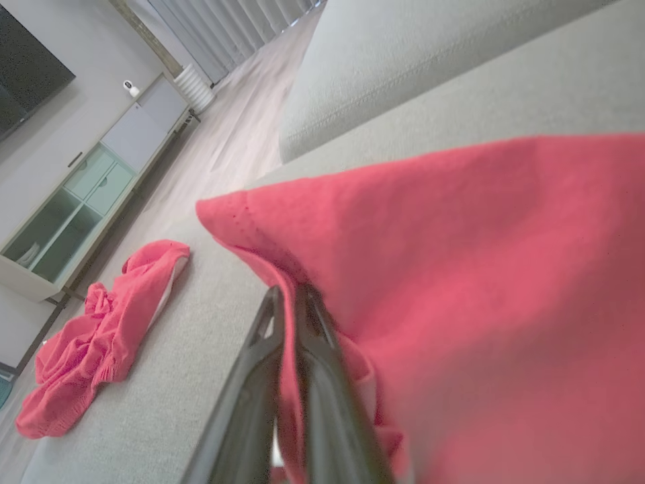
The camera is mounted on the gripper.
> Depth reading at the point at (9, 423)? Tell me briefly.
Roughly 131.5 centimetres.
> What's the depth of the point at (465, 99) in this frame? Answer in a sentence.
The depth is 27.7 centimetres.
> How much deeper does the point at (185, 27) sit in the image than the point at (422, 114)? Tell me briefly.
313.4 centimetres more distance.
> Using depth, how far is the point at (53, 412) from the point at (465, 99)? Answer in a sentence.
It comes to 48.4 centimetres.
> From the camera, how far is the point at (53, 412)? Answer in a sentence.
I'd say 29.8 centimetres.
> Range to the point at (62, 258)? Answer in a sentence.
It's 181.4 centimetres away.
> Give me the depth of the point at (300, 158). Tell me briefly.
Depth: 40.7 centimetres.
